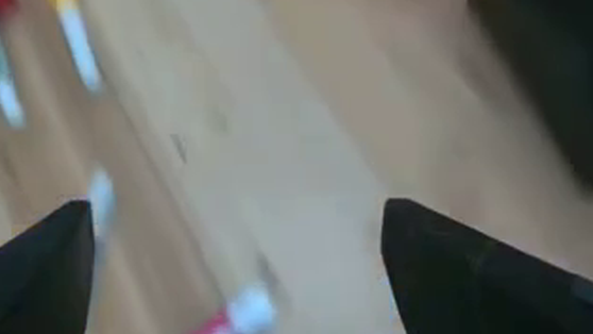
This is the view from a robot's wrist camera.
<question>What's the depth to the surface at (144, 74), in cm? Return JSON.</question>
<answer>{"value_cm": 32.4}</answer>
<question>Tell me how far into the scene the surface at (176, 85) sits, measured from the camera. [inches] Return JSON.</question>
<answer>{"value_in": 12.7}</answer>
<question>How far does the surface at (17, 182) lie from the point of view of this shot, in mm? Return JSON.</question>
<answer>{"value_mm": 292}</answer>
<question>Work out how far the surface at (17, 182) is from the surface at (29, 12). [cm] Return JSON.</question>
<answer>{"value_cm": 10.6}</answer>
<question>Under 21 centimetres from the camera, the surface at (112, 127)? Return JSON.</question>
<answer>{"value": false}</answer>
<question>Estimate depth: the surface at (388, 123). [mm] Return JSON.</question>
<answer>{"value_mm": 332}</answer>
